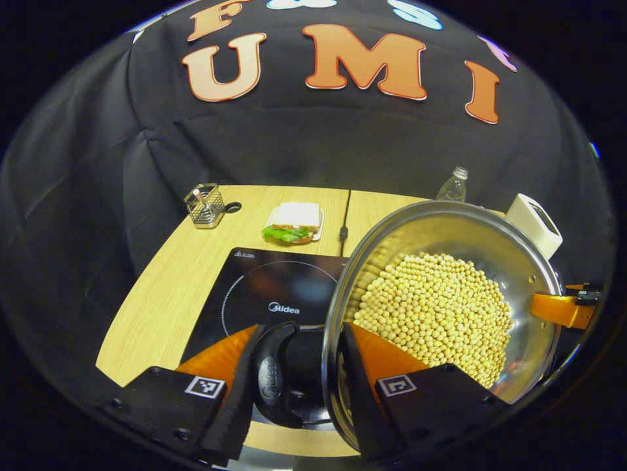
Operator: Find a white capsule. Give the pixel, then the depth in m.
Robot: Not found
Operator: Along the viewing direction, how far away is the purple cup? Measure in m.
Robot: Not in this picture
Operator: How far is pixel (x=475, y=220) away from the black induction cooktop at pixel (x=266, y=287)? Measure in m.
Robot: 0.291
Operator: How far does pixel (x=439, y=316) lie from the point of view of this shot? Measure in m.
Robot: 0.159
Operator: I'd like to know which is nearer the camera: pixel (x=139, y=179) or pixel (x=398, y=218).
Robot: pixel (x=398, y=218)
